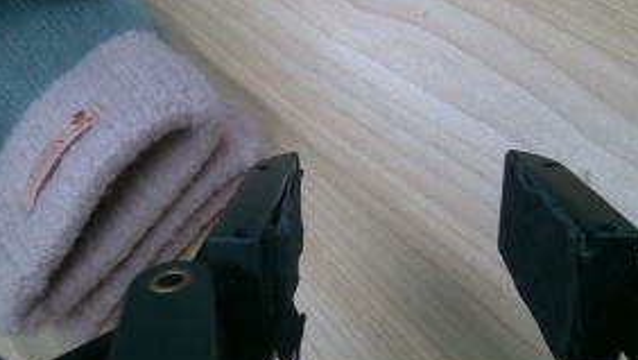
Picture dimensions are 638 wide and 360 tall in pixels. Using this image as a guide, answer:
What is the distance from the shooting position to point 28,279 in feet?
0.397

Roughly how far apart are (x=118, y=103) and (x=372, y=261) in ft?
0.261

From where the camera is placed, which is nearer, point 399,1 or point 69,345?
point 69,345

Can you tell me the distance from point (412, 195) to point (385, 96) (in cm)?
3.5

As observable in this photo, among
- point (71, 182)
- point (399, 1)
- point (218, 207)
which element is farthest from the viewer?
point (399, 1)

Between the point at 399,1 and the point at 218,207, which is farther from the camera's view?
the point at 399,1

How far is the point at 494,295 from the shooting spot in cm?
12.8

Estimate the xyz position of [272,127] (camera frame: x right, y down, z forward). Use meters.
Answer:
(-0.015, -0.017, 0.163)

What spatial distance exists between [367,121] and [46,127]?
90mm

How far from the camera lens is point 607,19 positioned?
0.147m

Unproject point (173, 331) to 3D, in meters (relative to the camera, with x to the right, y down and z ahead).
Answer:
(-0.016, 0.017, 0.059)

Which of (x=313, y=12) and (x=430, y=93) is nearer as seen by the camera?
(x=430, y=93)

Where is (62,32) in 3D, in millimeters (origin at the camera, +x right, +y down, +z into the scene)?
(-89, -52, 178)

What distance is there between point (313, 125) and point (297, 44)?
0.110ft

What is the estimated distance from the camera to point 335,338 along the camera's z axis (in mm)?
135

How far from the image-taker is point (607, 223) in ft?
0.217

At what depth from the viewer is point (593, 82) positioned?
0.141 meters

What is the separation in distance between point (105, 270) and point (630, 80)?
0.158 m

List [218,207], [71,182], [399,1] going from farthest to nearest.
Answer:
[399,1] → [218,207] → [71,182]

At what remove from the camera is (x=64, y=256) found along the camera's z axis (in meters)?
0.126

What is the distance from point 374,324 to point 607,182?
7.5 centimetres

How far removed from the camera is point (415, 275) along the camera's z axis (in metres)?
0.135

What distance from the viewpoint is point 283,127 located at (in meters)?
0.162
